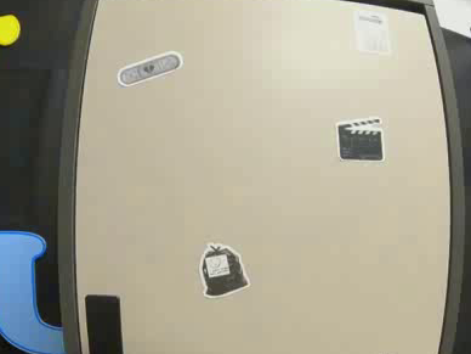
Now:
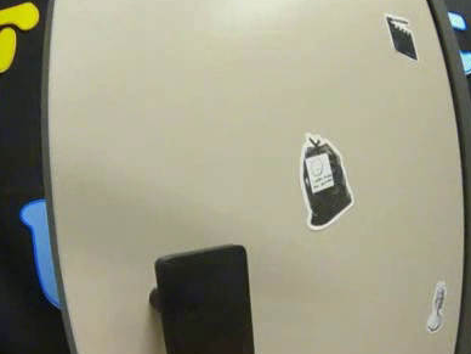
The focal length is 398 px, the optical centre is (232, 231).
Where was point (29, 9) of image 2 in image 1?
[11, 22]
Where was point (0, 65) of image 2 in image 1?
out of view
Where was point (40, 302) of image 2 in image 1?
out of view
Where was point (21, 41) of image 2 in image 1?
out of view
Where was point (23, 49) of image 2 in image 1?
out of view
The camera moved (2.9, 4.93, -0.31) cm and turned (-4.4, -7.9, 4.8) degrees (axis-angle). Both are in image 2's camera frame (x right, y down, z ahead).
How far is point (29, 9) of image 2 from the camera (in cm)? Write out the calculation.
In image 1: (11, 22)
Lens distortion: too large to triangulate
Estimated depth ≈ 74.5 cm
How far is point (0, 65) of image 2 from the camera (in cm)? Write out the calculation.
In image 1: out of view, so can't triangulate
Estimated depth ≈ 74.8 cm
